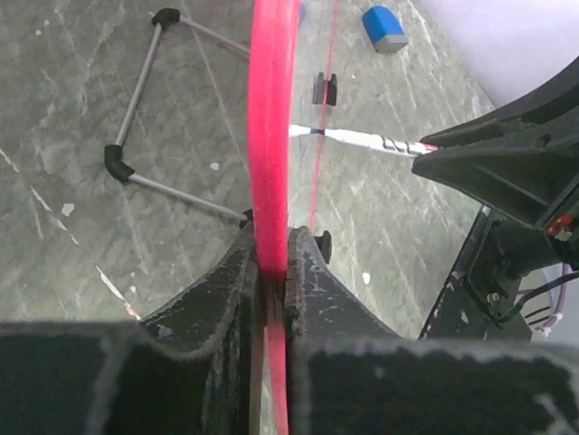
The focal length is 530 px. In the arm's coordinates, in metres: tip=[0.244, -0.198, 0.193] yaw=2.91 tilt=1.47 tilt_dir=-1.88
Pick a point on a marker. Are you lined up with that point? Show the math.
Marker: pixel (404, 151)
Where the gripper would land if lowered straight down: (70, 352)
Error right in the image ≈ 0.134 m
Error up in the image ≈ 0.118 m
Image right, in the arm's axes = (cos(yaw), sin(yaw)) = (cos(2.91), sin(2.91)) = (-0.973, 0.230)
Image up, in the arm's axes = (-sin(yaw), cos(yaw)) = (-0.230, -0.973)
Move = error right · image right + error up · image up = 0.134 · (-0.973, 0.230) + 0.118 · (-0.230, -0.973) = (-0.158, -0.084) m
Goal = tip + move = (0.244, -0.198) + (-0.158, -0.084) = (0.086, -0.282) m
Distance to move = √((-0.158)² + (-0.084)²) = 0.179 m
Lined up (within 0.02 m)? 0.179 ≥ 0.02, so no
